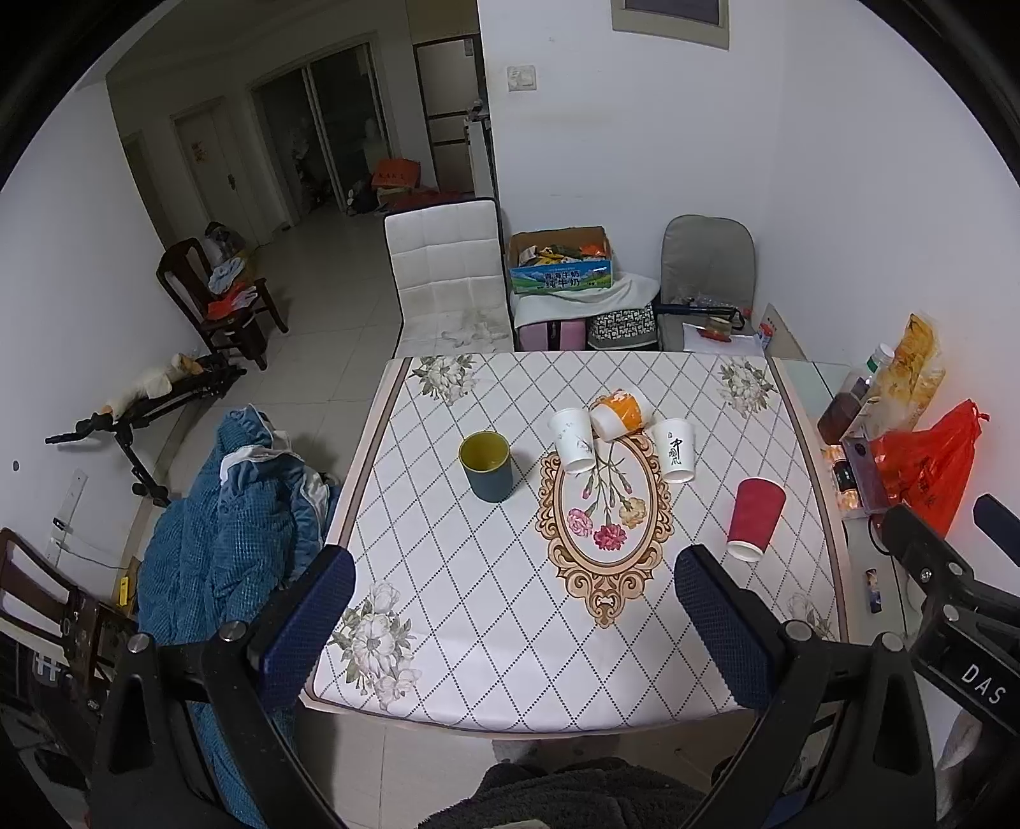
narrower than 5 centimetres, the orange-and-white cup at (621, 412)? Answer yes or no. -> no
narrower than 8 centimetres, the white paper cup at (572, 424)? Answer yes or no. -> yes
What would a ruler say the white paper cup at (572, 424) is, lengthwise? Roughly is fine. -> roughly 10 centimetres
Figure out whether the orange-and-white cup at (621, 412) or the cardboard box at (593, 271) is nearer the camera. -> the orange-and-white cup
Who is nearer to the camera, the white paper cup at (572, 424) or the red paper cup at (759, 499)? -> the red paper cup
